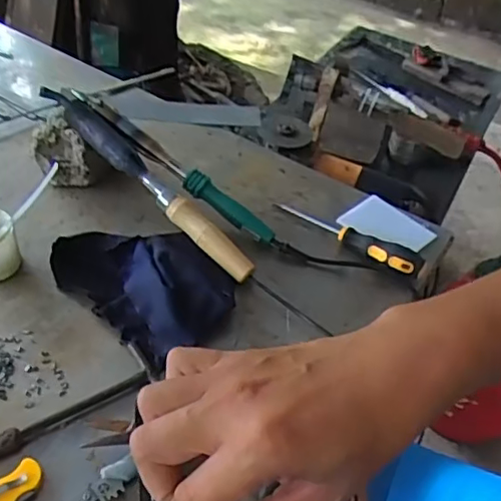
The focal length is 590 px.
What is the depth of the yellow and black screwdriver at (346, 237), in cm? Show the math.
Edges: (275, 205), (422, 258)
Real size across the line of sight ≈ 18.9 cm
Size in pixels = √((422 - 275)² + (258 - 205)²) = 156 px
Distance = focal length · real size / size in pixels = 590 · 18.9 / 156 = 71.5 cm
